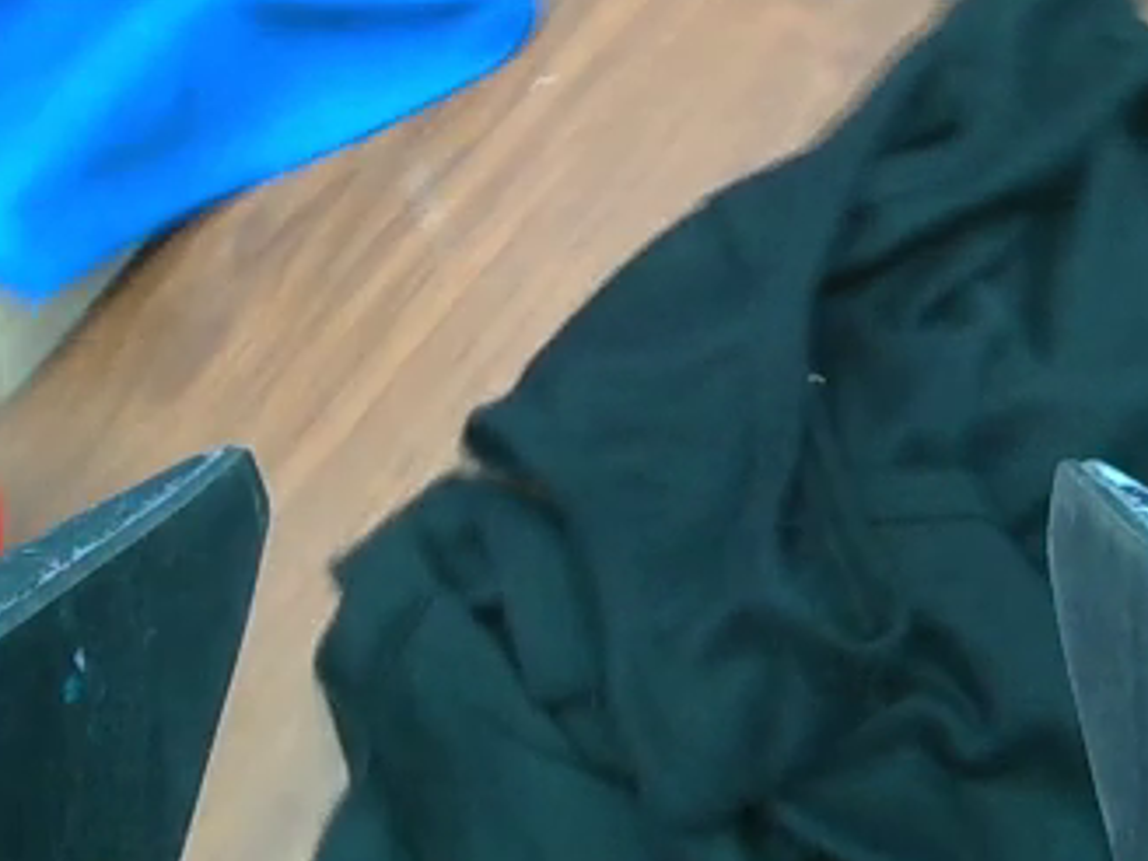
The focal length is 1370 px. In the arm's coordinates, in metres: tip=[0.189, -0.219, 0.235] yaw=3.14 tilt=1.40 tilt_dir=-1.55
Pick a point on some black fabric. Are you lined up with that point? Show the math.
Black fabric: pixel (715, 813)
Where the gripper would land if lowered vertically: (765, 804)
Gap right in the picture: about -0.011 m
Gap up in the picture: about -0.001 m
Picture right, in the arm's axes = (cos(yaw), sin(yaw)) = (cos(3.14), sin(3.14)) = (-1.000, 0.002)
Picture up, in the arm's axes = (-sin(yaw), cos(yaw)) = (-0.002, -1.000)
Move = gap right * picture right + gap up * picture up = -0.011 * (-1.000, 0.002) + (-0.001) * (-0.002, -1.000) = (0.011, 0.001) m
New position = tip + move = (0.189, -0.219) + (0.011, 0.001) = (0.200, -0.218) m
Distance to move = sqrt(0.011^2 + 0.001^2) = 0.011 m
Lined up (within 0.02 m)? 0.011 < 0.02, so yes
